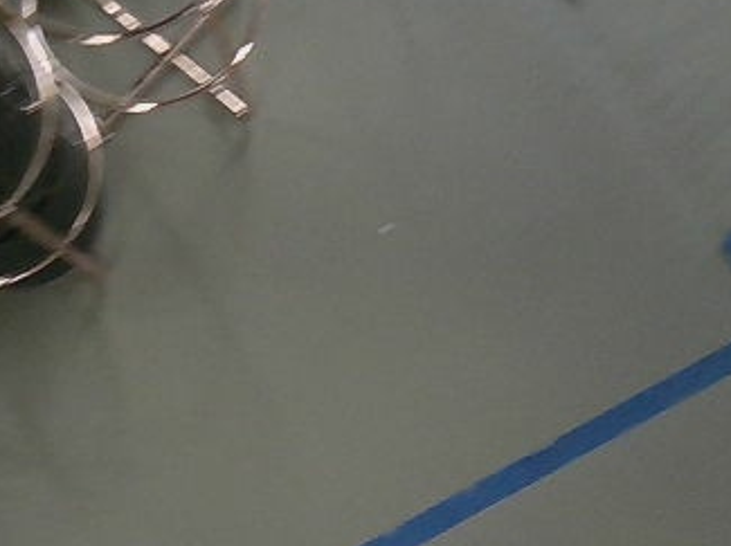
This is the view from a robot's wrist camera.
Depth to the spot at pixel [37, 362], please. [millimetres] Roughly 389 mm.
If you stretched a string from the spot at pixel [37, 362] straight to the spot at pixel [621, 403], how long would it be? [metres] I get 0.217 m.
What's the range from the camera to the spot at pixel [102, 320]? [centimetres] The depth is 39.3 cm.
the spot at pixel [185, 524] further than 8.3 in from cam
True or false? True
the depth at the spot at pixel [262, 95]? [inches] I'd estimate 16.2 in.
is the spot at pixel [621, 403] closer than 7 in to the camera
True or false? False
